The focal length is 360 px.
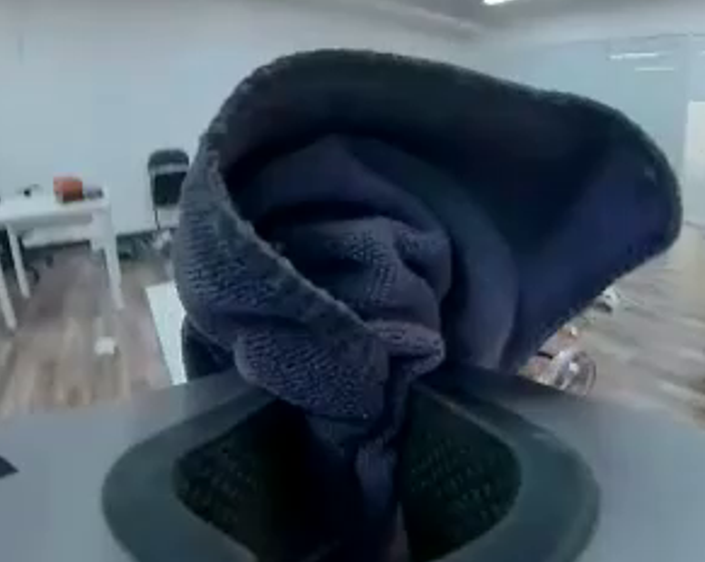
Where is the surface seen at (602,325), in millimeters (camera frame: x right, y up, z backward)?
(1583, -361, -2150)

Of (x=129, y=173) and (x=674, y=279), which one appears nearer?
(x=674, y=279)

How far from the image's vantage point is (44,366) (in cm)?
182.8

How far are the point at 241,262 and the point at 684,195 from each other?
5.404m

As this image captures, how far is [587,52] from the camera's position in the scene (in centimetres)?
387.0

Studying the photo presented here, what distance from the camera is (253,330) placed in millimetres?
90

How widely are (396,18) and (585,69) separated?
2.839 m

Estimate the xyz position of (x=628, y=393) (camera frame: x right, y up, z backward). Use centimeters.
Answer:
(134.3, -63.2, -161.4)

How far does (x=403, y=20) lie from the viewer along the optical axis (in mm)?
4286

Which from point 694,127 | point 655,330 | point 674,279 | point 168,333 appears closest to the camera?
point 168,333

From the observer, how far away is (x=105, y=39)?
2.751 metres

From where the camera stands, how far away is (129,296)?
2668 millimetres

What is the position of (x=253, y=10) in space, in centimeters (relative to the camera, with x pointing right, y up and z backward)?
(-118.2, 300.9, -333.4)

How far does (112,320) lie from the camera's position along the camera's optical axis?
2.346 metres

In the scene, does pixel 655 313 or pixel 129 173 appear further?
pixel 129 173

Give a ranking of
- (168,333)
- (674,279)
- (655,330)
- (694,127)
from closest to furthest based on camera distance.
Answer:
(168,333) < (655,330) < (674,279) < (694,127)

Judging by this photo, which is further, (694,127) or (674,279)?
(694,127)

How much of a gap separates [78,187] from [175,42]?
2.159 m

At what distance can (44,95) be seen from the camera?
2.691 m

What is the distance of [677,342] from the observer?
1.859 meters

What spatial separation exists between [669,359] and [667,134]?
3466 mm

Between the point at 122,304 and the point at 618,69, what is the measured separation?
6.051 meters

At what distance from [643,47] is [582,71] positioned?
919 mm
